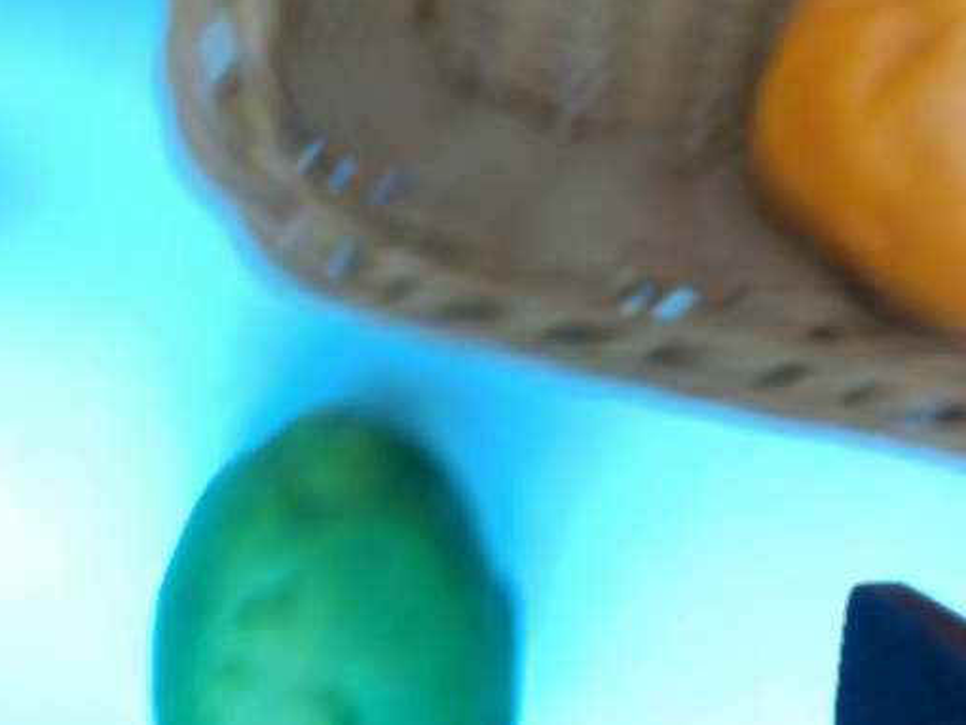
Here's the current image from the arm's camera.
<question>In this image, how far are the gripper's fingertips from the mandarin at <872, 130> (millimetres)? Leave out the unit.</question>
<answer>109</answer>
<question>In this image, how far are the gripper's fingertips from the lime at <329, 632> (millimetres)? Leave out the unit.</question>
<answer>64</answer>
